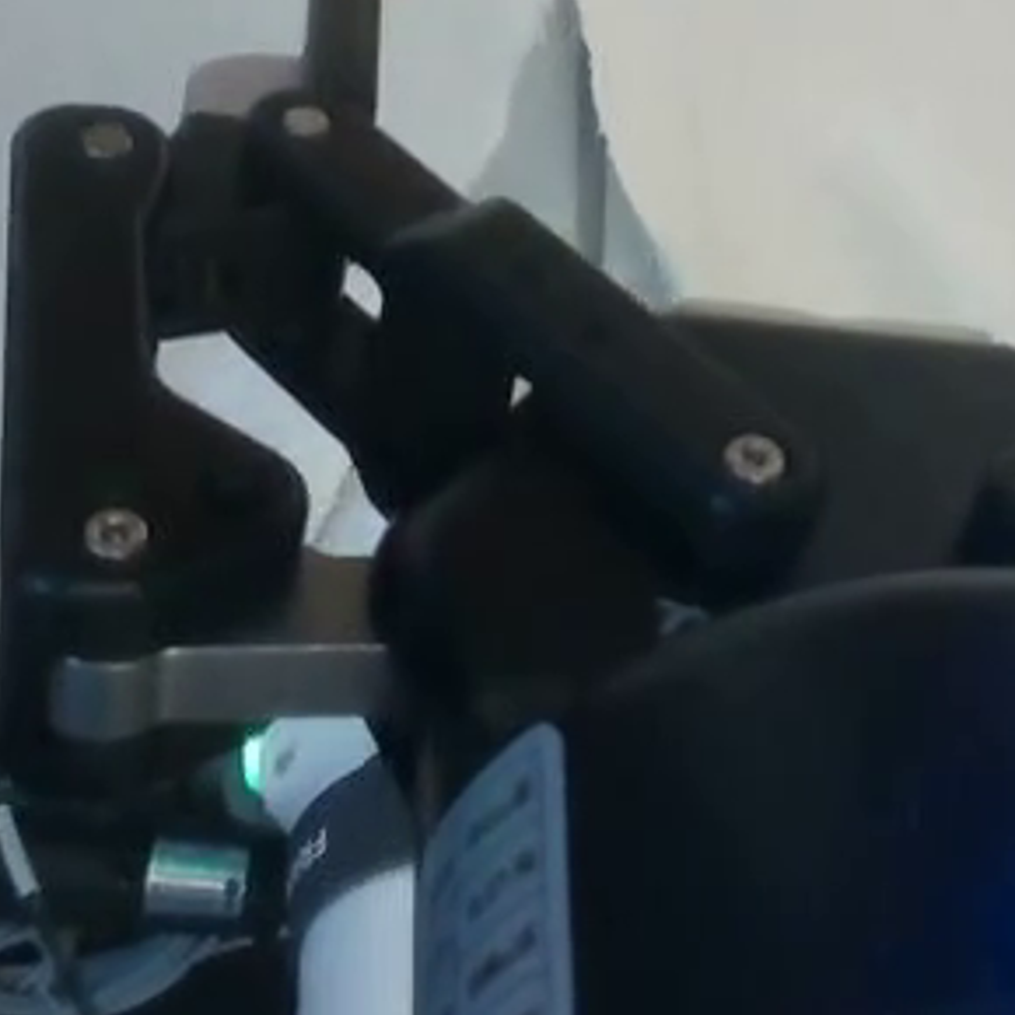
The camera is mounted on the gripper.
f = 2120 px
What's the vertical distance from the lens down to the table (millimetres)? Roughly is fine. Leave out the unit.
476
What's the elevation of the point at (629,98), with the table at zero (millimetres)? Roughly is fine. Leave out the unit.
0
